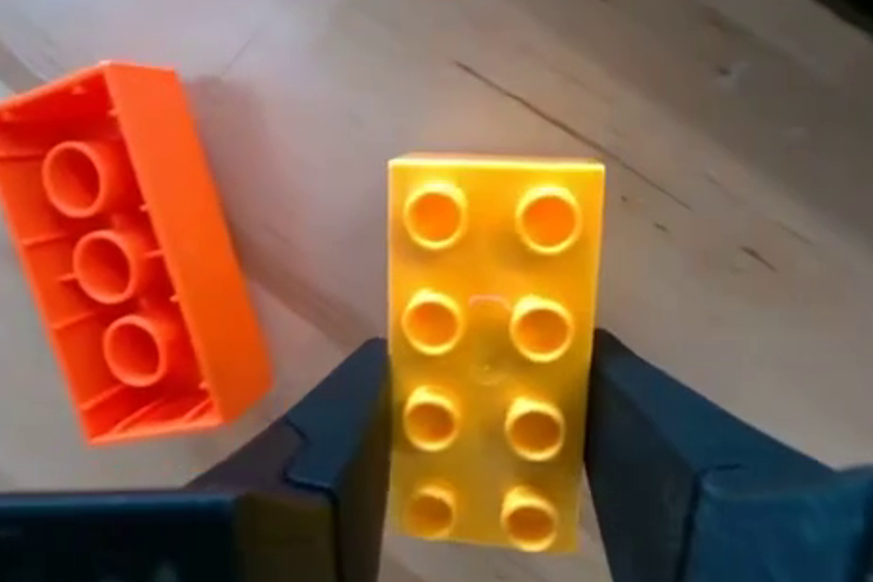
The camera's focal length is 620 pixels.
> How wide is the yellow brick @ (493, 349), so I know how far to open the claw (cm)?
approx. 3.0 cm
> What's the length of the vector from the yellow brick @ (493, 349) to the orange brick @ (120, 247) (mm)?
approx. 63 mm
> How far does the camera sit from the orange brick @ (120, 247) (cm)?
approx. 10.1 cm
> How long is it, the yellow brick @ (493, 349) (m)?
approx. 0.059 m
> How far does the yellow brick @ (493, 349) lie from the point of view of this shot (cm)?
approx. 9.0 cm
